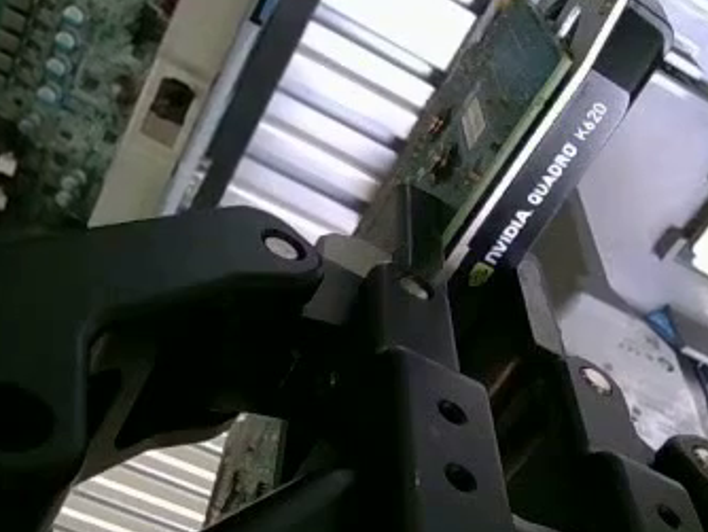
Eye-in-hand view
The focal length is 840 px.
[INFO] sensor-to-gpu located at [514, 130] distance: 128 mm
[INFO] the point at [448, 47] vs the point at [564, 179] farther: the point at [448, 47]
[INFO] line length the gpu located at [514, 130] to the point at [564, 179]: 11 mm
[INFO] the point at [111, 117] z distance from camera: 401 mm
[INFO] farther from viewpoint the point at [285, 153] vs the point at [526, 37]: the point at [285, 153]
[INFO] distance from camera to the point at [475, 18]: 387 mm
